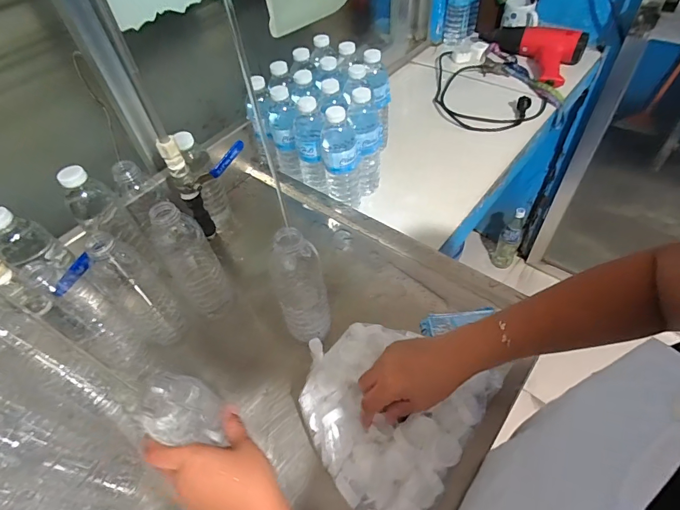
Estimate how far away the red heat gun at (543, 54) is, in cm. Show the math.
Edges: (479, 36), (588, 36)
True size ≈ 28.5 cm
Size in the image = 588 - 479 = 109 px
Focal length ≈ 400 px
Depth = focal length * true size / size in the image = 400 * 28.5 / 109 = 104.6 cm
